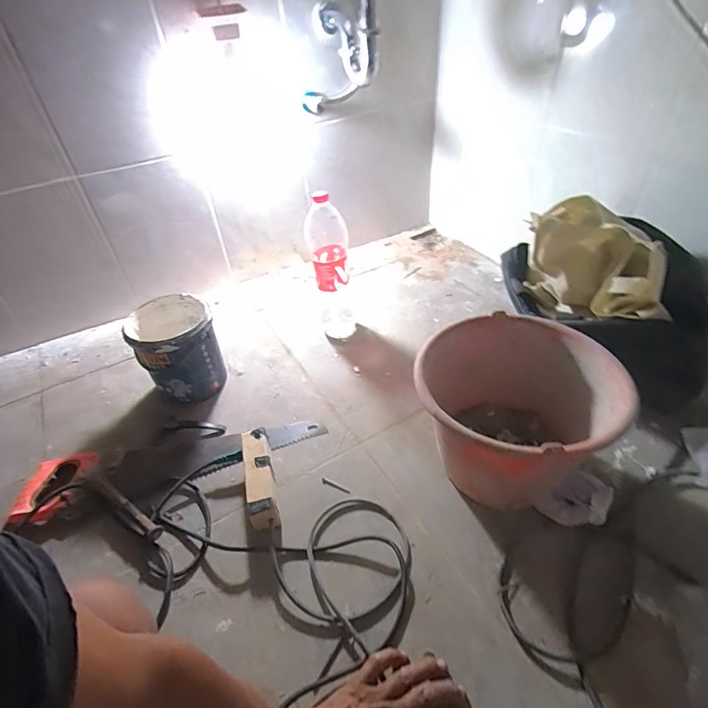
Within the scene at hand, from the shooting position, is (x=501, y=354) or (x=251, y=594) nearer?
(x=251, y=594)

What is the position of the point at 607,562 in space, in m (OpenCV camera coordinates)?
(0.341, 0.281, 0.575)

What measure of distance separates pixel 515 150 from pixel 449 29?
349 mm

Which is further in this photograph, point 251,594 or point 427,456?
point 427,456

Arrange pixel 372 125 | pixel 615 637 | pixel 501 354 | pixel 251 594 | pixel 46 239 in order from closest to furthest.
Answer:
pixel 615 637 < pixel 251 594 < pixel 501 354 < pixel 46 239 < pixel 372 125

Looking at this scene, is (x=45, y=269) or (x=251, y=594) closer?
(x=251, y=594)

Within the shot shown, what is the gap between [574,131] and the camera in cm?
89.9

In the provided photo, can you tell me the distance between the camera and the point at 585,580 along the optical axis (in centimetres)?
56.4

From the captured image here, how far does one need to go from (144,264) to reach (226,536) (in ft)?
2.503

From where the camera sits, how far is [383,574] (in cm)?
58.9

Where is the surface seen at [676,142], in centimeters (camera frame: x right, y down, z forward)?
(56.8, -37.2, 75.2)

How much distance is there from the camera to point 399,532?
0.634 meters

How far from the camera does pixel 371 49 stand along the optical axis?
2.883 feet

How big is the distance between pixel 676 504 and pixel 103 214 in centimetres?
124.7

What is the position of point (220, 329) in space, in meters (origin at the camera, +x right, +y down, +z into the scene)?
(-0.323, -0.060, 1.037)

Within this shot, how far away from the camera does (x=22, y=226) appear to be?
0.941 metres

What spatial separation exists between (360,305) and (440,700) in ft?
2.564

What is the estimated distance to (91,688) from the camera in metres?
0.253

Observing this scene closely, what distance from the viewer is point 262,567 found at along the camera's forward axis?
60.6cm

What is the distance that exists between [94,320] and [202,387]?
0.539m

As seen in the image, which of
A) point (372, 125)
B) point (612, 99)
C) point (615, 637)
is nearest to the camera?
point (615, 637)

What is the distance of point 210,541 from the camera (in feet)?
2.101

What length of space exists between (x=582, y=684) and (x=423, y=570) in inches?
8.25
